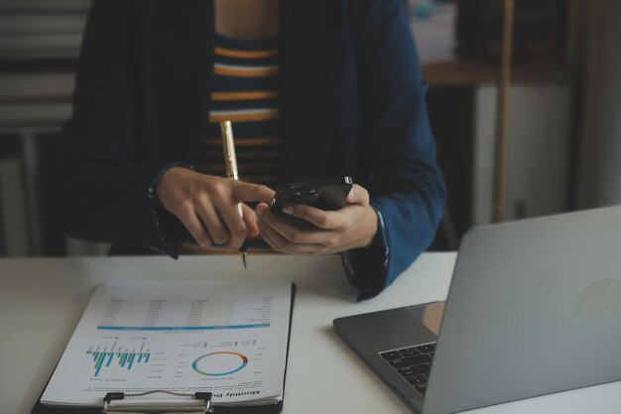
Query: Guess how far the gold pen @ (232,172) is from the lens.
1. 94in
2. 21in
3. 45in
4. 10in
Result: 3.
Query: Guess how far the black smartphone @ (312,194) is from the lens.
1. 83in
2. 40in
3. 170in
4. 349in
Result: 2.
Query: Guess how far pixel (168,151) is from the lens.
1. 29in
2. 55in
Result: 2.
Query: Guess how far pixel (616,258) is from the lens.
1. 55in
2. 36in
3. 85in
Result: 2.
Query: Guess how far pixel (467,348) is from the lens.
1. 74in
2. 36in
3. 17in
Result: 2.
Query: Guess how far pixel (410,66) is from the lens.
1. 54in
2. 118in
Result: 1.
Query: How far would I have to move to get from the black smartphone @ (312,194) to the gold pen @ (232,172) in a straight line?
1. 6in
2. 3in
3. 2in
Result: 1.
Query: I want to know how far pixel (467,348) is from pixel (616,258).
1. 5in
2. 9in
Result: 1.
